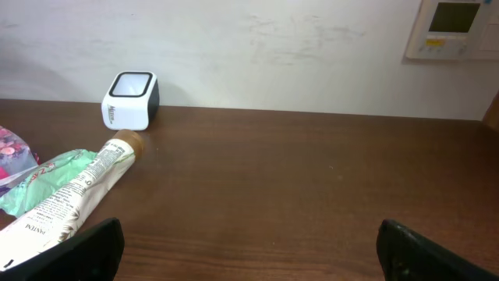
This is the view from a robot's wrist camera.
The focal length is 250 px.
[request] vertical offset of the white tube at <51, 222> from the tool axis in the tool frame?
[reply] down 0.119 m
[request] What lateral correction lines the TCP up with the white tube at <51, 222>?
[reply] left 0.209 m
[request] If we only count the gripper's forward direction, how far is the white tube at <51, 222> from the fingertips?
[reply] 0.131 m
